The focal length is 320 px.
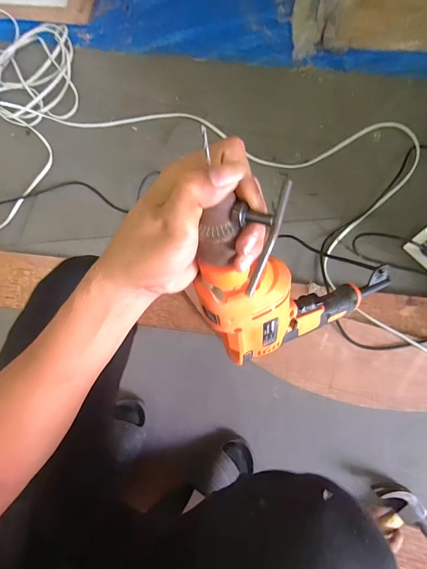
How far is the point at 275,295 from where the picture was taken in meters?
0.29

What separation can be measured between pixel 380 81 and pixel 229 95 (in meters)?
0.36

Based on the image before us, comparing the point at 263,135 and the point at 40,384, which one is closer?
the point at 40,384

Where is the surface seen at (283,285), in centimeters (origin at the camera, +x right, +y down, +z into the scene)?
(6.4, 0.1, 29.1)

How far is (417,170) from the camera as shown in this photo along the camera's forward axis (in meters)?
0.75

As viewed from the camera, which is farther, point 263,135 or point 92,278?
point 263,135

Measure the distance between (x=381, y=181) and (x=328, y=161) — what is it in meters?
0.13

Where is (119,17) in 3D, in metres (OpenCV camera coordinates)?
(-0.259, -0.732, 0.873)

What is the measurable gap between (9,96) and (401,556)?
1402 mm

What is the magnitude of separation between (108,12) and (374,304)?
1032 millimetres

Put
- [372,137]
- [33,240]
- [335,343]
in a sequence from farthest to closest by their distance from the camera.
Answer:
1. [33,240]
2. [372,137]
3. [335,343]

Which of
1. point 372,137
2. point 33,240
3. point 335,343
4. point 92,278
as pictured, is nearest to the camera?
point 92,278

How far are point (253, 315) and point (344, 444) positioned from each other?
0.54m

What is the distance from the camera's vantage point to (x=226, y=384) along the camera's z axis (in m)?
0.71

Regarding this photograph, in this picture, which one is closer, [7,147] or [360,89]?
[360,89]

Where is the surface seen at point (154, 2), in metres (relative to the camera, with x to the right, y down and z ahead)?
(-0.161, -0.768, 0.869)

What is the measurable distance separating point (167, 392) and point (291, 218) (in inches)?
19.28

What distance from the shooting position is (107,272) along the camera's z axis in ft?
0.79

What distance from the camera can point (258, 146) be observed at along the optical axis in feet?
2.58

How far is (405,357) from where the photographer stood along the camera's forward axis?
2.105 feet

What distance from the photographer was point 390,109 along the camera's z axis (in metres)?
0.75

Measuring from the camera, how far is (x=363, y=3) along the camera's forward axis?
682 mm

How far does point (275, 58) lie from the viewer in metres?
0.79
